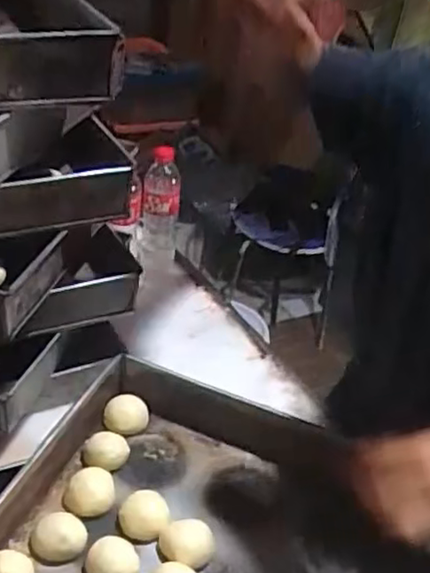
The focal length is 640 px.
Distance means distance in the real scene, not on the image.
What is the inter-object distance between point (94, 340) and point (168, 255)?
0.397 metres

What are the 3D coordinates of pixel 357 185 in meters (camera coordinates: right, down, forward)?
(0.475, -0.330, 2.280)

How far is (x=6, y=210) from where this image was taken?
702 millimetres

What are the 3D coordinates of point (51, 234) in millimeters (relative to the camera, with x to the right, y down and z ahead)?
(-188, -59, 728)

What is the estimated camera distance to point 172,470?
2.453 ft

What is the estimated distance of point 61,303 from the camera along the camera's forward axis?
31.42 inches

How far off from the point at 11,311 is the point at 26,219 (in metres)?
0.108

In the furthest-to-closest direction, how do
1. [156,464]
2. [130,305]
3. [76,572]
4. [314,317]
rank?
[314,317], [130,305], [156,464], [76,572]

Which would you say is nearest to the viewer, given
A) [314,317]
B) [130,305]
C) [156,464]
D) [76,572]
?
[76,572]

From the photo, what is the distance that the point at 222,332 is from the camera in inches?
43.64

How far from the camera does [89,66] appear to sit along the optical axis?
0.637 meters

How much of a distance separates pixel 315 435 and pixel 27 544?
0.346 m

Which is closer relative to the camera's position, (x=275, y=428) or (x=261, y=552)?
(x=261, y=552)

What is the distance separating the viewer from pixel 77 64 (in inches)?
25.07

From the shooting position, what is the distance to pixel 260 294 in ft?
9.657

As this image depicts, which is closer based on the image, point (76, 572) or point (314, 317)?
point (76, 572)

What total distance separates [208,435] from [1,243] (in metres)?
0.342

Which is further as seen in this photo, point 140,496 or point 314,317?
point 314,317

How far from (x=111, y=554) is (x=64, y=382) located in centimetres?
31.0

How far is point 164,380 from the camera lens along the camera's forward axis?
30.97 inches

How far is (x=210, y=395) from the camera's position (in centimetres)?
77.4

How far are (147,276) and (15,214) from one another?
1.755 ft

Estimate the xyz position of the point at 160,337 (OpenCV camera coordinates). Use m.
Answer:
(-0.095, 0.088, 1.081)
